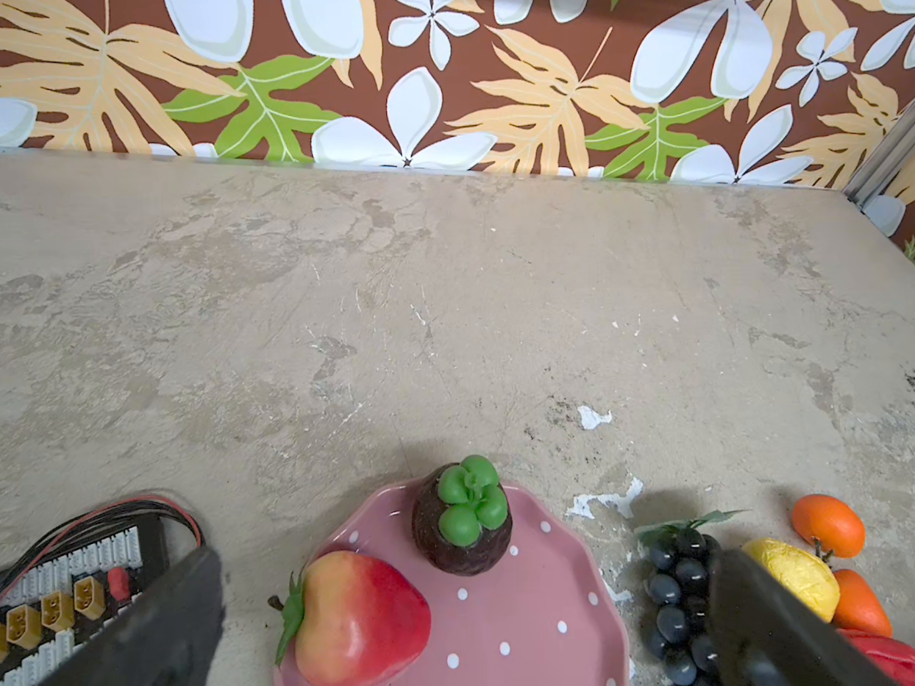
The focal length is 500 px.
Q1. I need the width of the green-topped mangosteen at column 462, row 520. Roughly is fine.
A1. It's about 2 inches across.

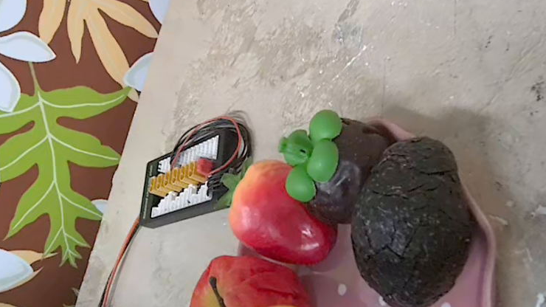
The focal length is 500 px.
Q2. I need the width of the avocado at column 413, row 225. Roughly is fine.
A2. It's about 2 inches across.

